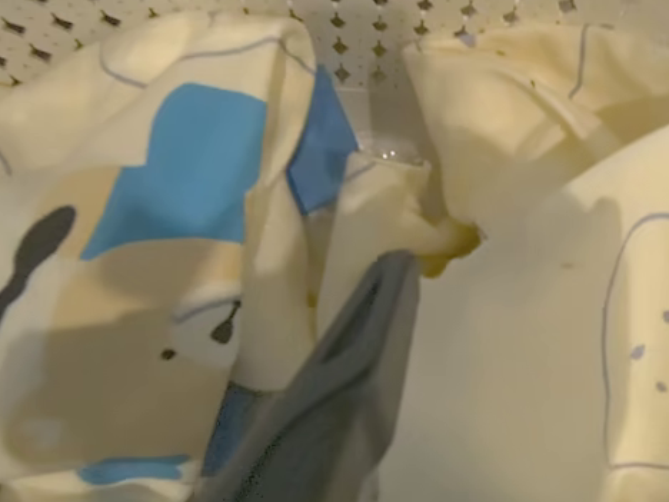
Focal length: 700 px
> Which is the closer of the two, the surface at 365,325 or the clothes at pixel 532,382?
the surface at 365,325
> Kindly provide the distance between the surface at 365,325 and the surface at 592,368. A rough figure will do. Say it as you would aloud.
three inches
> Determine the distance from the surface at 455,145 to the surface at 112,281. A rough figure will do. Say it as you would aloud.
four inches
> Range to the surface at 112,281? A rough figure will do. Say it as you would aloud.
eight inches
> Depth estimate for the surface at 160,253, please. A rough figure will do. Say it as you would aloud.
eight inches
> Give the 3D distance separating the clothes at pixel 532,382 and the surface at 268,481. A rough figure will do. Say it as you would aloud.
four inches
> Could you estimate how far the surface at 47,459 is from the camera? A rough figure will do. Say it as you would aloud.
eight inches
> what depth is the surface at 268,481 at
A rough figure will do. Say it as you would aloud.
three inches
